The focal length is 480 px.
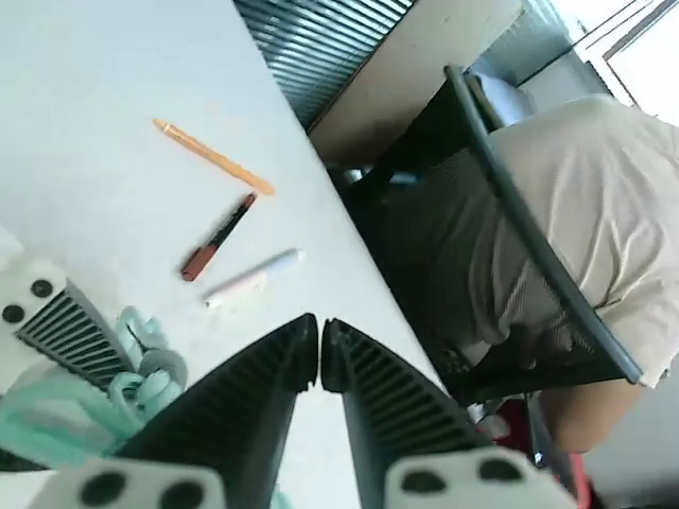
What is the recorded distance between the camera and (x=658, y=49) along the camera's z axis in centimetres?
186.1

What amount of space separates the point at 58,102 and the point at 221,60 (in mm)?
210

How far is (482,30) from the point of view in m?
1.096

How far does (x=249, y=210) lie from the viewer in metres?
0.467

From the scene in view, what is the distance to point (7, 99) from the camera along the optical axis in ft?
1.147

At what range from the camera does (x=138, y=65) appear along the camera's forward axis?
1.491ft

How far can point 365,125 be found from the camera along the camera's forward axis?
131.8 cm

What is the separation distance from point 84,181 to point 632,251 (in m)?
0.641

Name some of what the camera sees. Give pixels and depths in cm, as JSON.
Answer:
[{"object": "orange pen", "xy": [212, 156], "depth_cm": 46.2}, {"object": "white pen", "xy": [256, 276], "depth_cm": 43.0}, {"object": "brown marker", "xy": [218, 240], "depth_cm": 42.0}]

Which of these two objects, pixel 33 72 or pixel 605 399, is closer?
pixel 33 72

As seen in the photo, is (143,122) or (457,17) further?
(457,17)

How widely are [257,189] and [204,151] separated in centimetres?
6.3

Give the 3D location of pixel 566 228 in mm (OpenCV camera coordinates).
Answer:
(288, -35, 639)

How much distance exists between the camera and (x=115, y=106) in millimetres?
414

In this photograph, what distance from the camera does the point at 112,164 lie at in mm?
386

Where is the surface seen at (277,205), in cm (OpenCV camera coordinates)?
(-7.5, -5.2, 49.7)

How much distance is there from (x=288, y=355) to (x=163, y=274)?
0.289 metres

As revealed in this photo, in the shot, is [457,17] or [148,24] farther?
[457,17]
